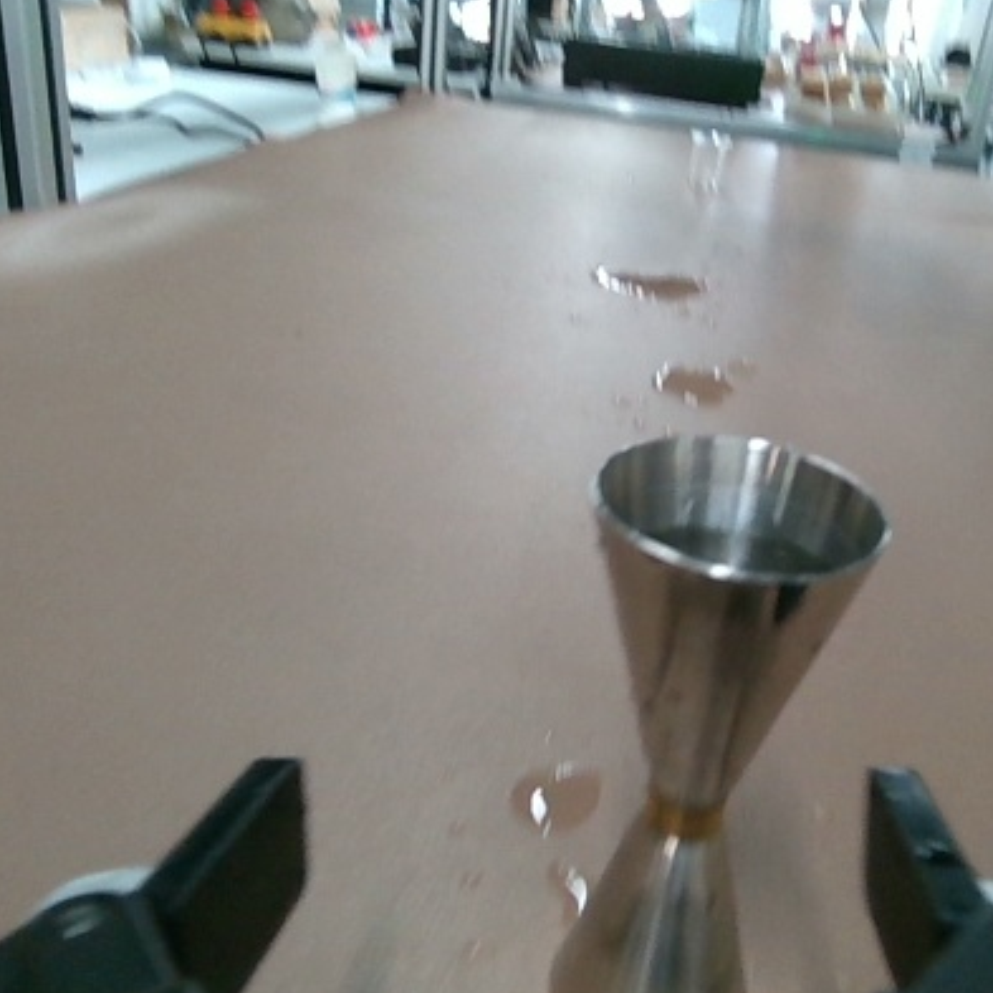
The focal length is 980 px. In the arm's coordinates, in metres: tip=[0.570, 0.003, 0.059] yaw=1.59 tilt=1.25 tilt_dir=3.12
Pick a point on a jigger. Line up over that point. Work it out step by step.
Jigger: pixel (736, 637)
Where the gripper would land: below the image
Offset right in the image: about 0.020 m
Offset up in the image: about 0.000 m
Image right, in the arm's axes = (cos(yaw), sin(yaw)) = (cos(1.59), sin(1.59)) = (-0.019, 1.000)
Image up, in the arm's axes = (-sin(yaw), cos(yaw)) = (-1.000, -0.019)
Move = offset right * image right + offset up * image up = 0.020 * (-0.019, 1.000) + 0.000 * (-1.000, -0.019) = (0.000, 0.020) m
Target = tip + move = (0.570, 0.003) + (0.000, 0.020) = (0.570, 0.023) m
Length of the move = sqrt(0.000^2 + 0.020^2) = 0.02000 m
Already lined up (within 0.02 m)? 0.02000 >= 0.02, so no
